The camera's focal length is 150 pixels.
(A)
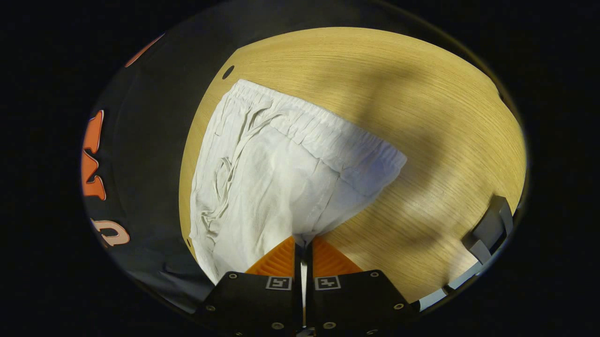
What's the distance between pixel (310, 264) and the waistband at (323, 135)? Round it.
5 inches

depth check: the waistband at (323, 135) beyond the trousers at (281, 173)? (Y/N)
N

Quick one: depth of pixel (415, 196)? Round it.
4 inches

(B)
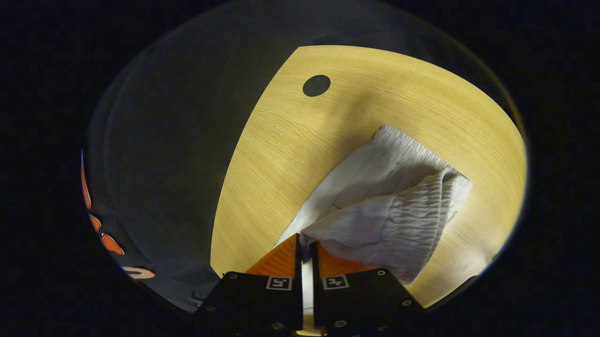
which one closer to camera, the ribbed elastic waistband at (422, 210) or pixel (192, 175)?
The ribbed elastic waistband at (422, 210)

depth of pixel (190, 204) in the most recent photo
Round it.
12 inches

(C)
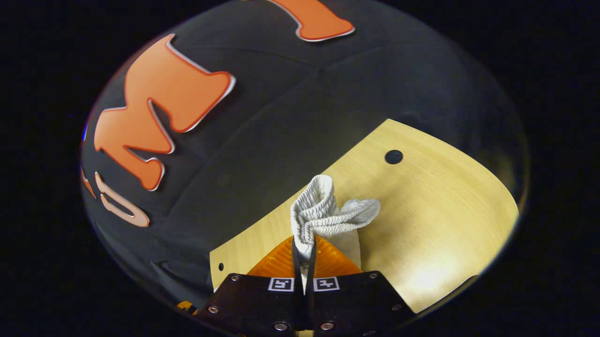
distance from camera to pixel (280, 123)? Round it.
13 inches

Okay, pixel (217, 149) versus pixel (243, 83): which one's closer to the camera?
Pixel (243, 83)

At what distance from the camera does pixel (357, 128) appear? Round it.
17 inches

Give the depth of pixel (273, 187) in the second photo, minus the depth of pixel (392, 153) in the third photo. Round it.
-5 inches

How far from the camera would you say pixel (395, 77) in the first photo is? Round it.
4 inches

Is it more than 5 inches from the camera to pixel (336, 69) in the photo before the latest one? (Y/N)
Y

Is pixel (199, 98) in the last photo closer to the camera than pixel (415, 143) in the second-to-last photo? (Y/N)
N

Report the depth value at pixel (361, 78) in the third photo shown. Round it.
12 inches

